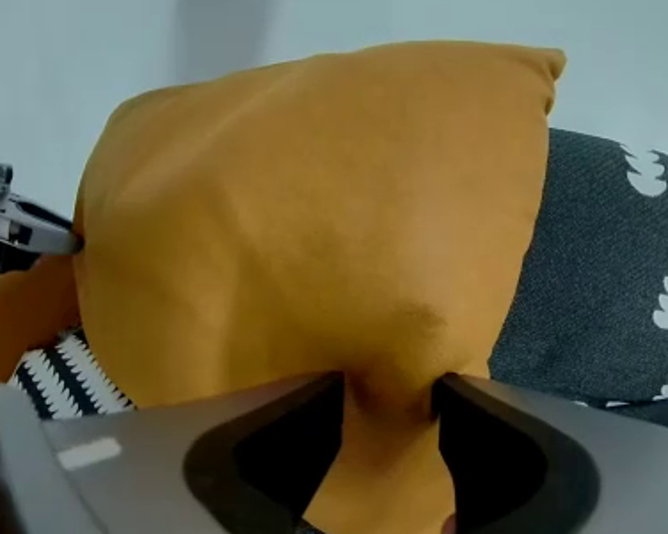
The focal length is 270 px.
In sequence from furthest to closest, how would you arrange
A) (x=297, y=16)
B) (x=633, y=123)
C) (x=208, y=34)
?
(x=208, y=34) → (x=297, y=16) → (x=633, y=123)

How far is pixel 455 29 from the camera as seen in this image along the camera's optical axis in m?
0.185

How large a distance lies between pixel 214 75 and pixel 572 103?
17.98 inches

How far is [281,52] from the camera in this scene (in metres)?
0.276

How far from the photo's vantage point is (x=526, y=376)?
0.746ft

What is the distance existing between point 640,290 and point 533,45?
25.7 centimetres

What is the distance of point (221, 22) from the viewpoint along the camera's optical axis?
0.939ft

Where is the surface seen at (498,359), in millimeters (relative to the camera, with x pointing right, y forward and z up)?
(165, 236, -99)

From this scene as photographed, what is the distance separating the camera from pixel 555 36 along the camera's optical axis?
142 mm

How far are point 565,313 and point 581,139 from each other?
0.164m

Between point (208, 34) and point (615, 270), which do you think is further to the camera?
point (208, 34)

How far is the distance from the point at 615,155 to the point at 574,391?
0.250 meters

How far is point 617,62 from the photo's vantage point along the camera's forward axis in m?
0.121

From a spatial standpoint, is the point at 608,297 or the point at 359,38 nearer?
the point at 608,297

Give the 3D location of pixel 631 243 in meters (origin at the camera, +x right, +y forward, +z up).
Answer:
(0.253, 0.144, 0.016)

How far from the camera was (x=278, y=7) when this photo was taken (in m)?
0.247

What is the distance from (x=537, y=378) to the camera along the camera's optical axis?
0.223 metres

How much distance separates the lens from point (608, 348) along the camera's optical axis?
6.90 inches

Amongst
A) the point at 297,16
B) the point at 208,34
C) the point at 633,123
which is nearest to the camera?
the point at 633,123

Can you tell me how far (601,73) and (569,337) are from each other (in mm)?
266

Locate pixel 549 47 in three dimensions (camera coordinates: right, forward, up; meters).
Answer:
(0.190, 0.150, 0.208)

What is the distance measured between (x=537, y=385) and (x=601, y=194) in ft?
0.685

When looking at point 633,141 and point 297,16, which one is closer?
point 633,141
